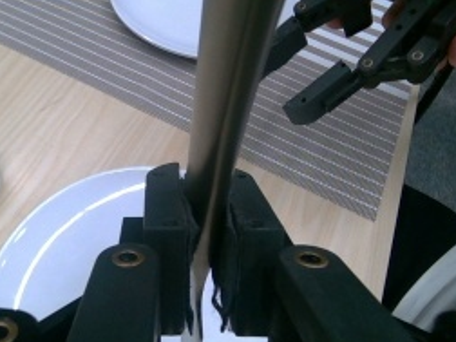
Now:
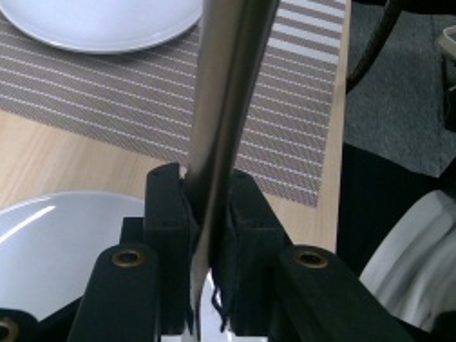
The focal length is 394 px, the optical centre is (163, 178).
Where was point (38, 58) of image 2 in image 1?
[140, 55]
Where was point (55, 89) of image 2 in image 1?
[152, 83]
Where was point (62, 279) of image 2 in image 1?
hidden
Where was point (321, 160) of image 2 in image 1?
[383, 181]
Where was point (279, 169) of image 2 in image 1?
[343, 183]
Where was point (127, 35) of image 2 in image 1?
hidden
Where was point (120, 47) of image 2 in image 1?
hidden
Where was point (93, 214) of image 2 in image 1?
hidden
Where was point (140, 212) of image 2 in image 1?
hidden
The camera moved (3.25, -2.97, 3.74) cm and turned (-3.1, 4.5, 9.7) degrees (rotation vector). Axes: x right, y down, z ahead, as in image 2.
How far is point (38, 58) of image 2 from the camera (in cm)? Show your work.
Same point in image 1: (140, 55)
Lens distortion: small
With the camera's turn undone = (140, 55) rotated by (3.1, -4.5, -9.7) degrees = (85, 38)
Shift in x = 85 - 38 = 47 px
Pixels from centre = 85 - 163 = -78 px
Depth = (focal length * move right - pixels from centre * move ahead) / shift = (394 * 3.25 - (-78) * 3.74) / 47 = (1280.5 - (-291.72)) / 47 = 1572.22 / 47 = 33.5 cm
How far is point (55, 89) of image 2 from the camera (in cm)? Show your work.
Same point in image 1: (152, 83)
Lens distortion: small
With the camera's turn undone = (152, 83) rotated by (3.1, -4.5, -9.7) degrees = (103, 65)
Shift in x = 103 - 55 = 48 px
Pixels from centre = 103 - 163 = -60 px
Depth = (focal length * move right - pixels from centre * move ahead) / shift = (394 * 3.25 - (-60) * 3.74) / 48 = (1280.5 - (-224.4)) / 48 = 1504.9 / 48 = 31.4 cm
